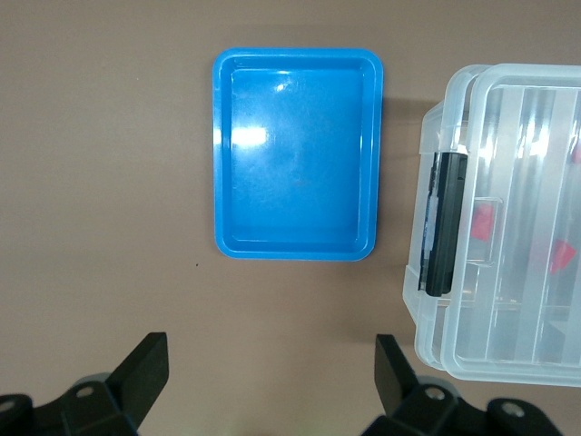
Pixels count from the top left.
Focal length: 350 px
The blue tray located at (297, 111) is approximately 26.6cm in width.
